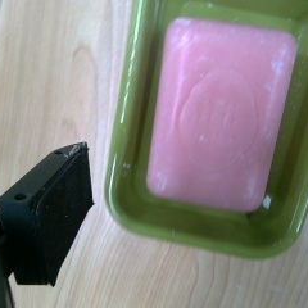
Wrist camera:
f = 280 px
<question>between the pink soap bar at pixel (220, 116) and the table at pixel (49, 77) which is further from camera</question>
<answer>table</answer>
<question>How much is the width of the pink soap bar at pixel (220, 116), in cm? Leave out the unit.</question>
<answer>5.2</answer>
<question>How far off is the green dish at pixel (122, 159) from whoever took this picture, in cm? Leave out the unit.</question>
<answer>12.9</answer>
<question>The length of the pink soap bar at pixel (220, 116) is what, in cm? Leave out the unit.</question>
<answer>7.6</answer>
